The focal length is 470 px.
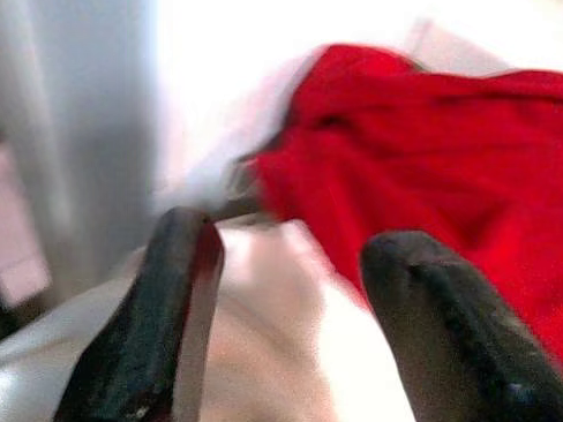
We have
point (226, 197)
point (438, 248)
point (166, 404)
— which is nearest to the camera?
point (166, 404)

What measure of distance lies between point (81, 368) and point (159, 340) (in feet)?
0.041

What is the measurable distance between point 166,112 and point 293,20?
2.93 inches

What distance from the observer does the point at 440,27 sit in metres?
0.302

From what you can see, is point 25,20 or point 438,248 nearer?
point 438,248

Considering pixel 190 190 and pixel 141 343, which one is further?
pixel 190 190

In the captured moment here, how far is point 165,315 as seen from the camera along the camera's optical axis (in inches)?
2.48

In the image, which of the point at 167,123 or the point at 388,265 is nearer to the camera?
the point at 388,265

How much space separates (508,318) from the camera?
0.067 m

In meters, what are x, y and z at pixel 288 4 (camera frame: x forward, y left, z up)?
(0.210, -0.003, 0.093)

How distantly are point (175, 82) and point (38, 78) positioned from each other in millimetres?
103

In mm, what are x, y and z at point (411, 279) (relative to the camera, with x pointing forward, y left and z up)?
(80, -22, -12)

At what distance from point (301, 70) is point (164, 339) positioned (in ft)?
0.681

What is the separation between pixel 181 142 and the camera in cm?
22.6

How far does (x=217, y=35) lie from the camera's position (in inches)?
7.71

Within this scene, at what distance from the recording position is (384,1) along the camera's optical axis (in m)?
0.254

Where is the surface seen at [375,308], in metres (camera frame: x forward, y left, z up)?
(0.096, -0.019, -0.020)

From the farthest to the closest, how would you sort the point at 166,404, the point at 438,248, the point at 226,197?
the point at 226,197, the point at 438,248, the point at 166,404

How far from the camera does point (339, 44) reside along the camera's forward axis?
250 mm

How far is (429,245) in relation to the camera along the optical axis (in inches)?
3.41

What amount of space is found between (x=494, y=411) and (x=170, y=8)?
0.164 meters

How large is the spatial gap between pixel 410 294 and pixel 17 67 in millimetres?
263

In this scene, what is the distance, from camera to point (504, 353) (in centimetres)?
6.3
